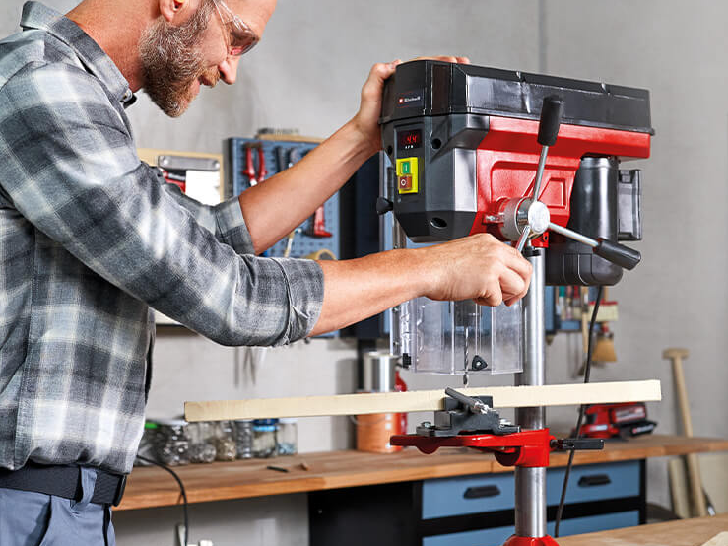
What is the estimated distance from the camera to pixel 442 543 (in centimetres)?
347

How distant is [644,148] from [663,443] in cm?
225

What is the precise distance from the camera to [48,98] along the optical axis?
129 cm

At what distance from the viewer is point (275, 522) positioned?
3838 millimetres

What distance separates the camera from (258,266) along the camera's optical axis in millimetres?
1412

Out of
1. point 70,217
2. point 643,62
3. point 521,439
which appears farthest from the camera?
point 643,62

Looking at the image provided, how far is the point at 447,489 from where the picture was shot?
3496 mm

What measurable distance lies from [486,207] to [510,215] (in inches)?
1.7

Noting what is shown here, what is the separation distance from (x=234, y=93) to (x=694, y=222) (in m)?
1.87

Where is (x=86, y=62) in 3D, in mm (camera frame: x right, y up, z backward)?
(-359, 272, -1438)

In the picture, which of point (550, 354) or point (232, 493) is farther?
point (550, 354)

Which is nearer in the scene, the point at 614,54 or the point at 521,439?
the point at 521,439

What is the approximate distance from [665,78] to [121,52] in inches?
134

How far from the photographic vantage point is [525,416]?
5.76 ft

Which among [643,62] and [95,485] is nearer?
[95,485]

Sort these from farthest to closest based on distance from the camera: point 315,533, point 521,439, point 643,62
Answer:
point 643,62, point 315,533, point 521,439

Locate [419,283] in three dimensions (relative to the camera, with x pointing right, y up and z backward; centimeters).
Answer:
(7, -1, -147)

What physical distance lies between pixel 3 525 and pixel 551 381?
135 inches

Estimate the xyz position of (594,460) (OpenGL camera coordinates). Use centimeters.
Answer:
(75, -61, -372)

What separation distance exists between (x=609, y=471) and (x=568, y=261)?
7.12 feet

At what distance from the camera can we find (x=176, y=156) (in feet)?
11.7

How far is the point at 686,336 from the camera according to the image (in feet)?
14.6

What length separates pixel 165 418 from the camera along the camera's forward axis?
368 centimetres
